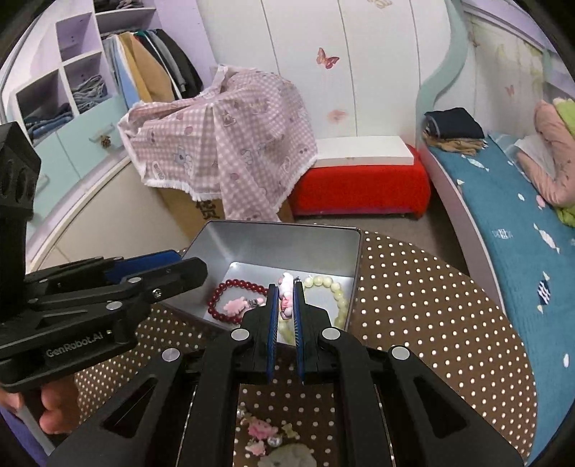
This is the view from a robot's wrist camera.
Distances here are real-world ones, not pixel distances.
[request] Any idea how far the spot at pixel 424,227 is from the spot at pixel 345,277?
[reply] 1.160 metres.
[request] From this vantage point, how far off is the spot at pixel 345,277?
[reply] 0.198 metres.
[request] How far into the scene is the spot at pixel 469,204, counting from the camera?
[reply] 0.584 metres.
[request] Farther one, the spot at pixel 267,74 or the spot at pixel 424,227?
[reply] The spot at pixel 424,227.
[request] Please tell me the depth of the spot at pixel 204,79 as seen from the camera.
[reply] 0.983 metres.
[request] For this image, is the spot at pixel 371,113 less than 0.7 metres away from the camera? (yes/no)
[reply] No.
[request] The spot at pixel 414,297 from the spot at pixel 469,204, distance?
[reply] 0.716 metres.
